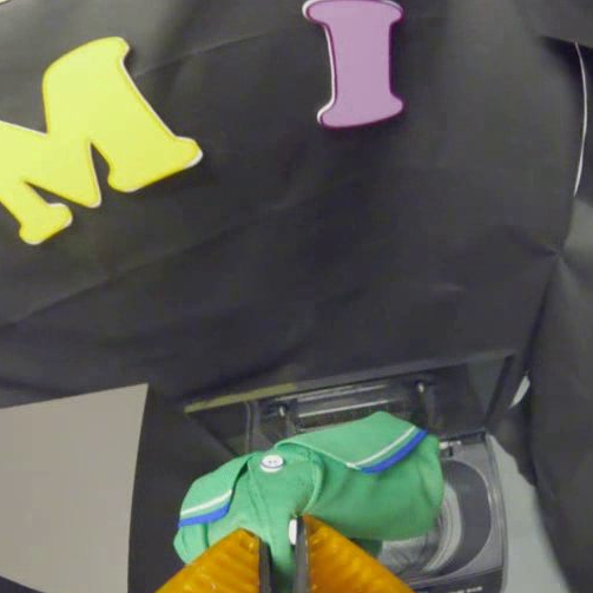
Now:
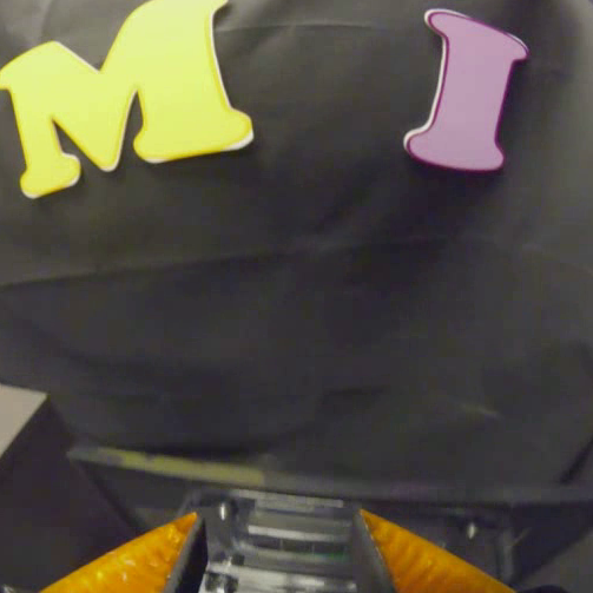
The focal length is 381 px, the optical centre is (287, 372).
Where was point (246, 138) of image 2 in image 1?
[198, 155]
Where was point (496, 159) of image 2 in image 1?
[397, 106]
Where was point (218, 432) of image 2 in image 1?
[248, 358]
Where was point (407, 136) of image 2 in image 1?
[319, 113]
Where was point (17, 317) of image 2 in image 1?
[53, 332]
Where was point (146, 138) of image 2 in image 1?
[117, 176]
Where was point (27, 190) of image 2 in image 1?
[29, 239]
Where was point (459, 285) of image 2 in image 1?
[395, 204]
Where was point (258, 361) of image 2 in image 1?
[261, 297]
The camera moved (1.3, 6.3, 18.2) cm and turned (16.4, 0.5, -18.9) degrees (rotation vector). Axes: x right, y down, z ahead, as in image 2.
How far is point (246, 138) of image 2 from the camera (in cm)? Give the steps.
Same point in image 1: (198, 155)
Lens distortion: too large to triangulate
Estimated depth ≈ 36.5 cm
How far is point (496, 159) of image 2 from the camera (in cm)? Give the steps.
Same point in image 1: (397, 106)
Lens distortion: too large to triangulate
Estimated depth ≈ 37.5 cm
